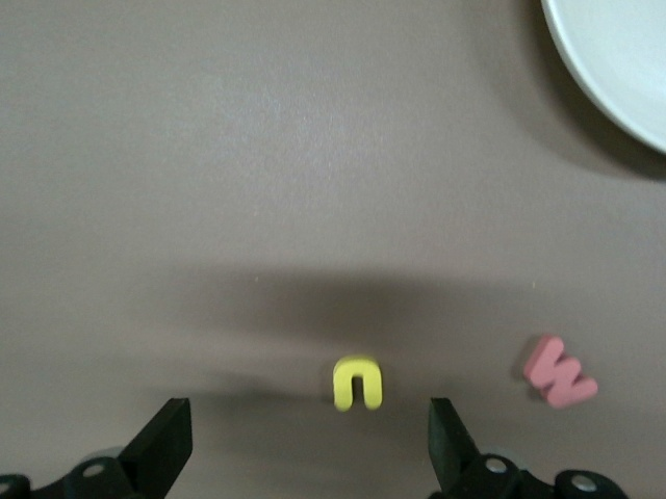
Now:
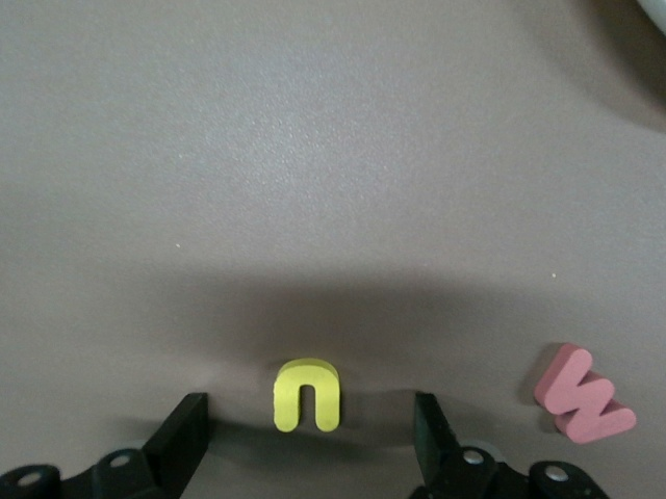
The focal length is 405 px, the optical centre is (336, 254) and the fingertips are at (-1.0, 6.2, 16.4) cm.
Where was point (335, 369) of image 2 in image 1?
[377, 363]
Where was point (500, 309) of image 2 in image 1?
[494, 310]
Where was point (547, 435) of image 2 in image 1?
[534, 403]
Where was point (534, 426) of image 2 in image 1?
[524, 398]
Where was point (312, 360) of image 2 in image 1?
[359, 357]
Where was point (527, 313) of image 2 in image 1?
[514, 312]
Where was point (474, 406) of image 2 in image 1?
[479, 385]
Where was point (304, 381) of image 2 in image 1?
[355, 372]
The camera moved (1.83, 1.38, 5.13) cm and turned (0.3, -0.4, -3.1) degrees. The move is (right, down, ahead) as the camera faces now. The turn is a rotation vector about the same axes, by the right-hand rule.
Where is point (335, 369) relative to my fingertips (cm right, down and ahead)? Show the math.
Match in image 1: (377, 363)
Lens distortion: small
With the camera's turn undone = (377, 363) rotated by (-0.3, 0.4, 3.1) degrees = (374, 367)
Disparity in x = 374 - 335 = 39 px
Pixels from centre = 374 - 336 = 38 px
Depth = (focal length × move right - pixels from centre × move ahead) / disparity = (405 × 1.83 - 38 × 5.13) / 39 = (741.15 - 194.94) / 39 = 546.21 / 39 = 14.0 cm
Right of the camera = (x - centre x) × depth / focal length = (335 - 336) × 14.0 / 405 = 0.0 cm
Down from the camera = (y - centre y) × depth / focal length = (369 - 254) × 14.0 / 405 = 4.0 cm
Offset = (right, down, depth) - fingertips = (0.0, 4.0, 14.0) - (-1.0, 6.2, 16.4) = (1.0, -2.2, -2.4) cm
Between the fingers? no
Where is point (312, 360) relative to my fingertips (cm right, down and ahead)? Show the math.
Match in image 1: (359, 357)
Lens distortion: small
With the camera's turn undone = (359, 357) rotated by (-0.3, 0.4, 3.1) degrees = (356, 360)
Disparity in x = 356 - 312 = 44 px
Pixels from centre = 356 - 336 = 20 px
Depth = (focal length × move right - pixels from centre × move ahead) / disparity = (405 × 1.83 - 20 × 5.13) / 44 = (741.15 - 102.6) / 44 = 638.55 / 44 = 14.5 cm
Right of the camera = (x - centre x) × depth / focal length = (312 - 336) × 14.5 / 405 = -0.9 cm
Down from the camera = (y - centre y) × depth / focal length = (360 - 254) × 14.5 / 405 = 3.8 cm
Offset = (right, down, depth) - fingertips = (-0.9, 3.8, 14.5) - (-1.0, 6.2, 16.4) = (0.1, -2.4, -1.9) cm
Between the fingers? no
